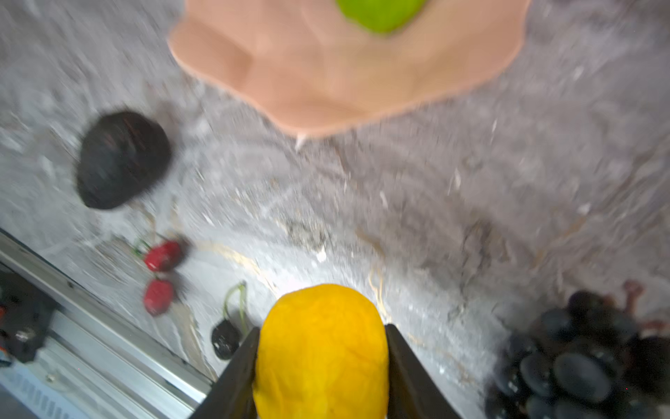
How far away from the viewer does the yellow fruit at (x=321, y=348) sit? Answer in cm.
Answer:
The yellow fruit at (x=321, y=348) sits 6.9 cm from the camera.
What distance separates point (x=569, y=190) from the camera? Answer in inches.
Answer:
The camera sees point (x=569, y=190) at a depth of 6.2 in.
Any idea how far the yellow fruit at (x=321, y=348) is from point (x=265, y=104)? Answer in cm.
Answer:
distance from the yellow fruit at (x=321, y=348) to point (x=265, y=104) is roughly 13.3 cm
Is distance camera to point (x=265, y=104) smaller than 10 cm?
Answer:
no
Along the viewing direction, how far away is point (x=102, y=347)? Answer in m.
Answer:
The distance between the lens and point (x=102, y=347) is 0.243 m.
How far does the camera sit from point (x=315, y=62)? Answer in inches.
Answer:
Point (x=315, y=62) appears at a camera distance of 7.2 in.
